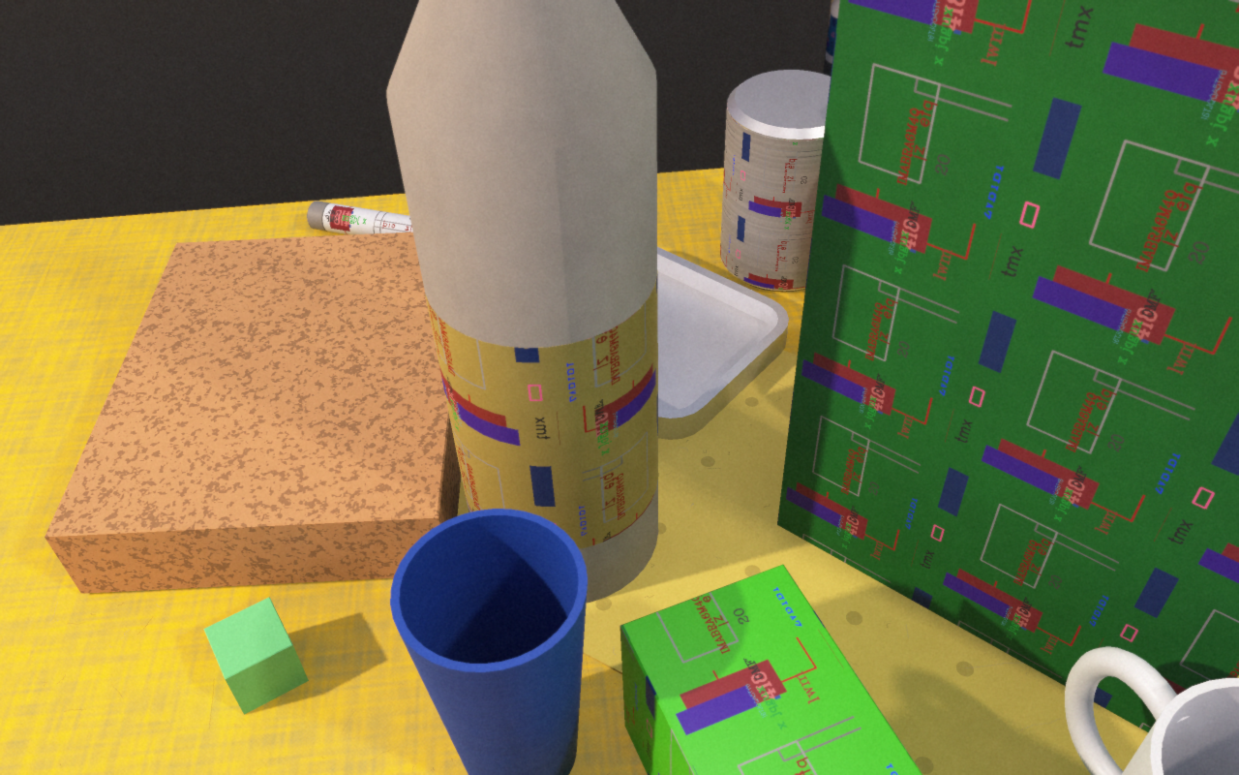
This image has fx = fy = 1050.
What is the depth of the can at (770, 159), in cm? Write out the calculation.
Real size: about 12.5 cm
Edges: (755, 287), (781, 69)
Size in pixels = sqrt((781 - 755)^2 + (287 - 69)^2) = 220 px
Depth = focal length * real size / size in pixels = 1050 * 12.5 / 220 = 59.7 cm
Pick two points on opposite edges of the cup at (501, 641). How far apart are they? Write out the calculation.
Real size: about 5.8 cm
Edges: (404, 641), (583, 641)
Size in pixels = 583 - 404 = 179 px
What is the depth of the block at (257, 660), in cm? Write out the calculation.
Real size: about 3.9 cm
Edges: (235, 613), (275, 697)
Size in pixels = sqrt((275 - 235)^2 + (697 - 613)^2) = 93 px
Depth = focal length * real size / size in pixels = 1050 * 3.9 / 93 = 44.0 cm
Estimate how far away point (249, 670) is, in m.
0.424
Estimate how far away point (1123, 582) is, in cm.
38.3
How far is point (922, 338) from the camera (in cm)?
37.9
